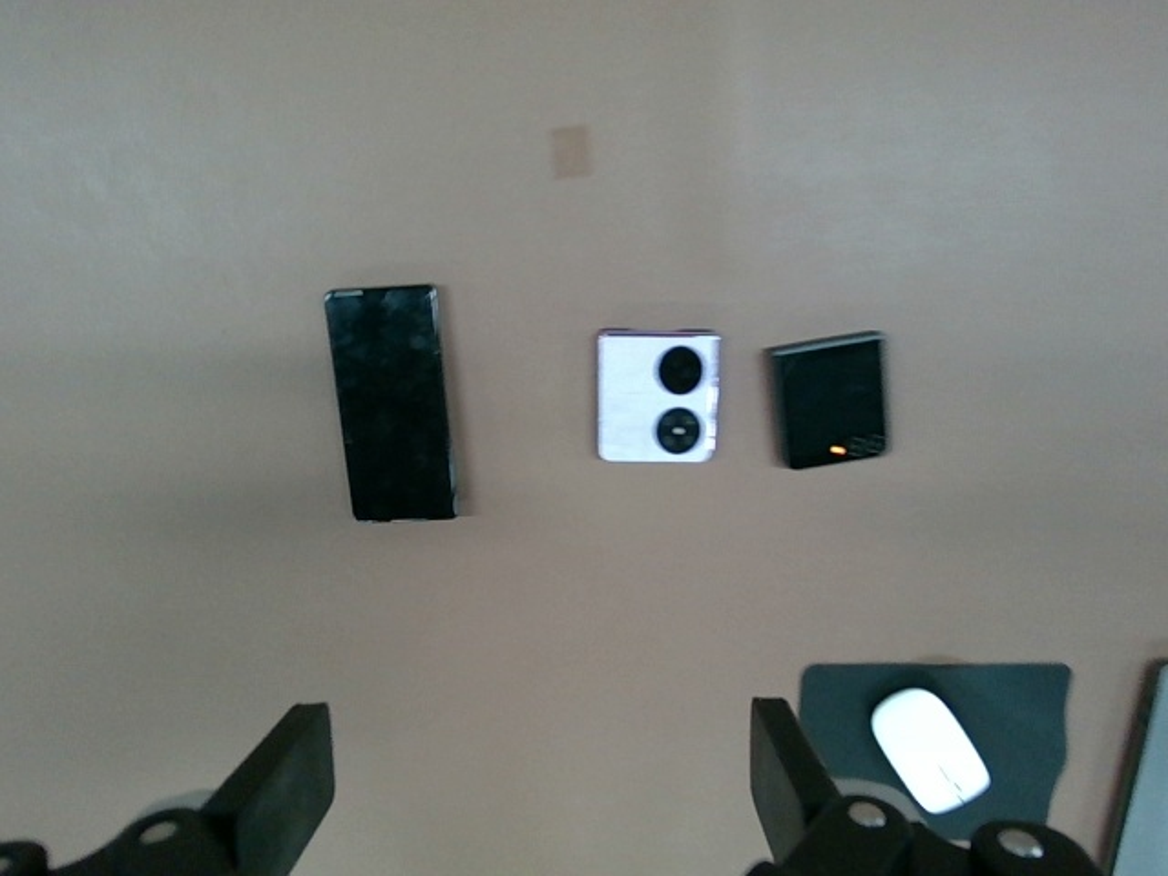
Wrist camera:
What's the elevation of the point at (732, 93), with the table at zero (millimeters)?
0 mm

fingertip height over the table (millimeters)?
321 mm

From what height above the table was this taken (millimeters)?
465 mm

